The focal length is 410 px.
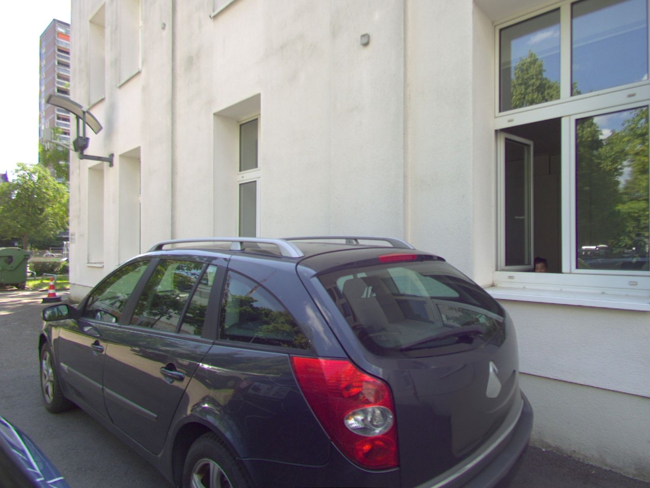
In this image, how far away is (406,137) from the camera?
3.50 meters

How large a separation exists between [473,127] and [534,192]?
3.54 ft

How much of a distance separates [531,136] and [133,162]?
7.86 meters

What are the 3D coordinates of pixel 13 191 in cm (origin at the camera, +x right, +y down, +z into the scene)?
(-3973, -646, 5359)

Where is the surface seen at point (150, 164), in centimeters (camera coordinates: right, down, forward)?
(-303, -135, 720)

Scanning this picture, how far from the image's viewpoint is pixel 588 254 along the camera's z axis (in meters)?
2.94

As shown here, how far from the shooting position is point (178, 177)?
22.0 feet

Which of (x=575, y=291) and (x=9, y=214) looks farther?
(x=9, y=214)

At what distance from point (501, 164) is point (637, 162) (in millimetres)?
4801

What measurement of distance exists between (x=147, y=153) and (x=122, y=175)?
1.35 meters

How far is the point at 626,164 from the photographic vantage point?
6.27m

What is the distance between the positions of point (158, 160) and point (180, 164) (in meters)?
0.62

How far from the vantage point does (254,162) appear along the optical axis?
254 inches

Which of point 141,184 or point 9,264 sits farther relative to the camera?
point 9,264

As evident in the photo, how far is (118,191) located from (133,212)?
0.51m

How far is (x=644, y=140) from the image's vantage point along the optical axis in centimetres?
640

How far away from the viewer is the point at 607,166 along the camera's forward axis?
642 centimetres

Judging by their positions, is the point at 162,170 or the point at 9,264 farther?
the point at 9,264

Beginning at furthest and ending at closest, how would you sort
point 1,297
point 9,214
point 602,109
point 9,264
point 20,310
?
point 9,214 > point 9,264 > point 1,297 > point 20,310 > point 602,109

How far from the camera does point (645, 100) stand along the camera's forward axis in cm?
270

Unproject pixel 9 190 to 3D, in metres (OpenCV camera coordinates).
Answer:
(-39.23, -6.48, 52.26)

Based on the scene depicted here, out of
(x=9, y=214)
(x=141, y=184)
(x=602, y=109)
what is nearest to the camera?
(x=602, y=109)

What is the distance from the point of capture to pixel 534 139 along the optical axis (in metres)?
3.77
